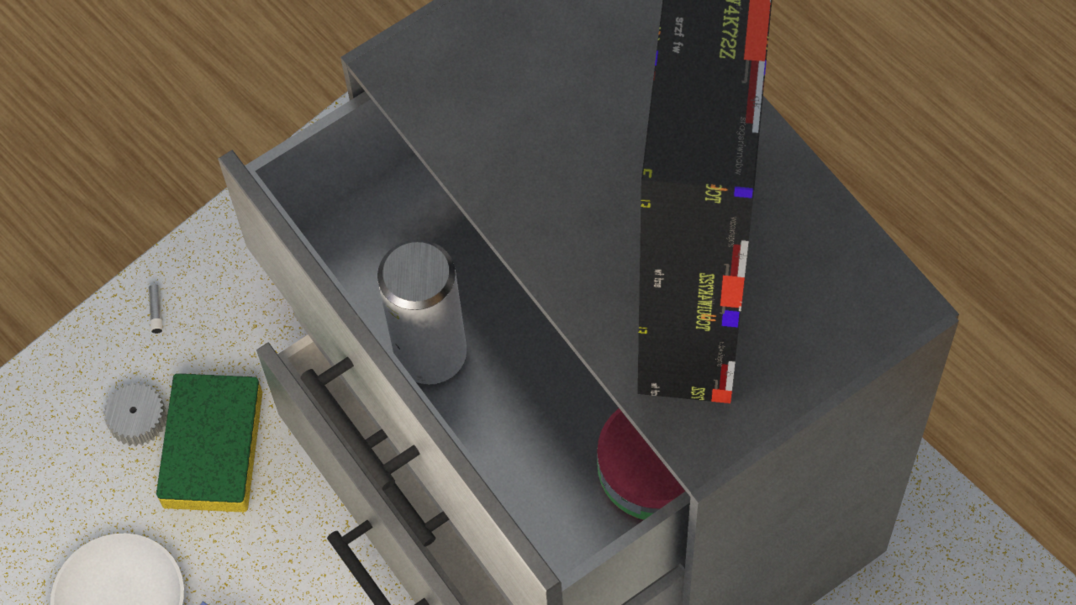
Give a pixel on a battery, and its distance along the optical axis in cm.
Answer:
(155, 308), 200.6 cm

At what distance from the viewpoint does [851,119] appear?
2835 mm

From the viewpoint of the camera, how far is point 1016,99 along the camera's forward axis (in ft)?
9.319

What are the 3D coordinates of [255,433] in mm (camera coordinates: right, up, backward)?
(-243, -113, -1951)

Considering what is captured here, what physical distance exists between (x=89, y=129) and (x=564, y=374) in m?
1.384

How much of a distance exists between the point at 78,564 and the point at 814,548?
2.029ft

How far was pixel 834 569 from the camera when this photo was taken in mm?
1829

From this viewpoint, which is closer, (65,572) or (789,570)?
(789,570)

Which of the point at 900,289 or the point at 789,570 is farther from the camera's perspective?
the point at 789,570

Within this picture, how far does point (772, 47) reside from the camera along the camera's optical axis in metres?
2.885

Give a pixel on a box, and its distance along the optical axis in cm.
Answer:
[698, 194], 122.2 cm

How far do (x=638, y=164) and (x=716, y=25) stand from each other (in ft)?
0.992

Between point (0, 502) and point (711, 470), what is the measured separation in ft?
2.483

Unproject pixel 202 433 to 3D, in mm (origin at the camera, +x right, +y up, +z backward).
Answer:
(-287, -112, -1931)

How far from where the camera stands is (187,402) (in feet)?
6.378

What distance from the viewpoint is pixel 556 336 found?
1.655 m

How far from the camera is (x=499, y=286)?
167.5 centimetres

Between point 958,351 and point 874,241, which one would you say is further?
point 958,351

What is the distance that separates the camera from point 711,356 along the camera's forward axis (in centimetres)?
140.8
